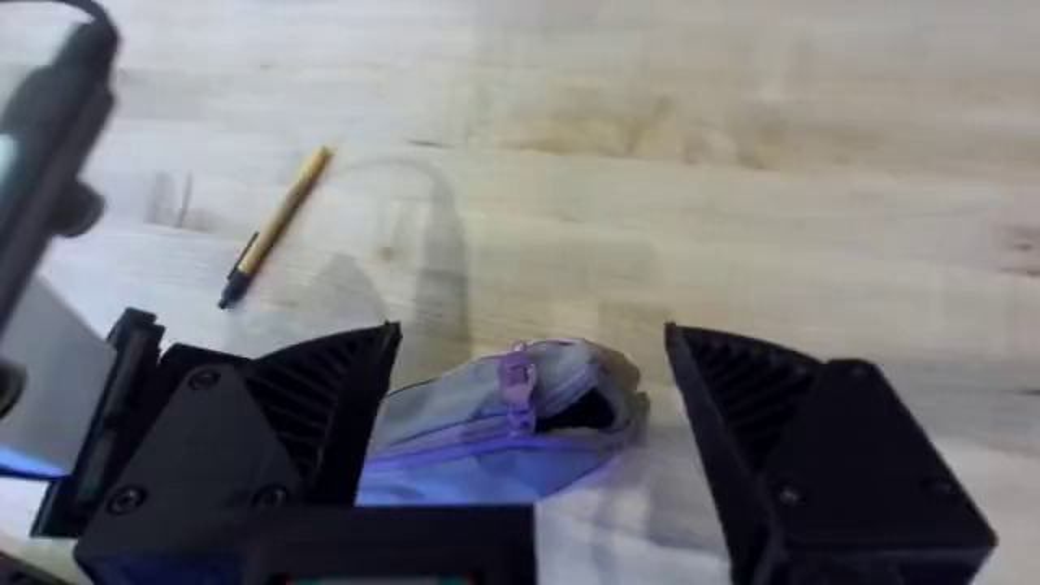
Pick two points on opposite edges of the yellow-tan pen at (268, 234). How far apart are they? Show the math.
Physical size ~ 14.7 cm
Endpoints: (220, 308), (325, 147)
Size in the image = sqrt((325 - 220)**2 + (308 - 147)**2) = 192 px
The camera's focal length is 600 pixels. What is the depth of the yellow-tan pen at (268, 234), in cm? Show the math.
Depth = focal length * physical size / size in the image = 600 * 14.7 / 192 = 45.9 cm
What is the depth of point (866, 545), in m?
0.10
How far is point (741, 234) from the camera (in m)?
0.35
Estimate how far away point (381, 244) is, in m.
0.43
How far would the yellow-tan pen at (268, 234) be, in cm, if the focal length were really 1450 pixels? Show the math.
Depth = focal length * physical size / size in the image = 1450 * 14.7 / 192 = 111.0 cm
